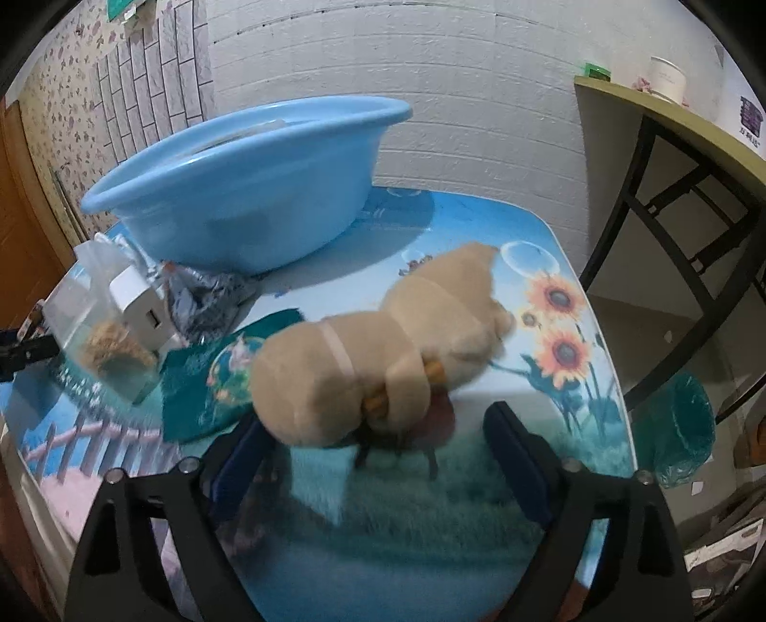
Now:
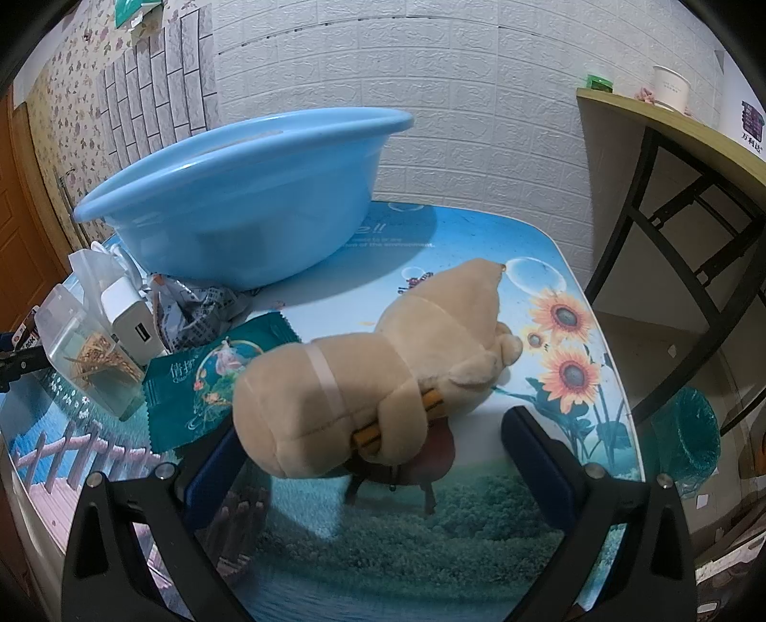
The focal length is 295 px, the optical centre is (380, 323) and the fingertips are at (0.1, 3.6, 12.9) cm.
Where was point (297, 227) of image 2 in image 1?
[301, 213]
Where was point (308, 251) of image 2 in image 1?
[312, 237]
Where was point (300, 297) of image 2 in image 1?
[306, 280]
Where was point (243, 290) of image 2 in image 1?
[251, 275]
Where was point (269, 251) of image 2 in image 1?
[275, 237]
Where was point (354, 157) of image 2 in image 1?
[356, 146]
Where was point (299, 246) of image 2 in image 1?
[303, 232]
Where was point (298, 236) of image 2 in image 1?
[303, 222]
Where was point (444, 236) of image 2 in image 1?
[441, 221]
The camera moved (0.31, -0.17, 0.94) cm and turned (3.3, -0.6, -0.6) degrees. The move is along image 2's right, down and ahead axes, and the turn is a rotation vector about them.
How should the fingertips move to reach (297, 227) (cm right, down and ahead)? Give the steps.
In image 1: (301, 213)
Lens distortion: too large to triangulate
Depth: about 14.5 cm
Right of the camera: about -4.3 cm
Down from the camera: about -5.0 cm
From the fingertips = (right, down, depth) - fingertips = (-4.3, -5.0, 14.5) - (0.1, 3.6, 12.9) = (-4.4, -8.6, 1.6) cm
Between the fingers? no
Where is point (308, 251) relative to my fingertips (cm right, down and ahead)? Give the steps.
In image 1: (312, 237)
Lens distortion: small
Without the rotation = (312, 237) rotated by (-3.3, 0.6, 0.6) degrees = (317, 255)
Parallax in x = 317 - 308 = 9 px, too small to triangulate
Depth: about 16.5 cm
Right of the camera: about -4.2 cm
Down from the camera: about -4.2 cm
From the fingertips = (right, down, depth) - fingertips = (-4.2, -4.2, 16.5) - (0.1, 3.6, 12.9) = (-4.3, -7.8, 3.6) cm
Between the fingers? no
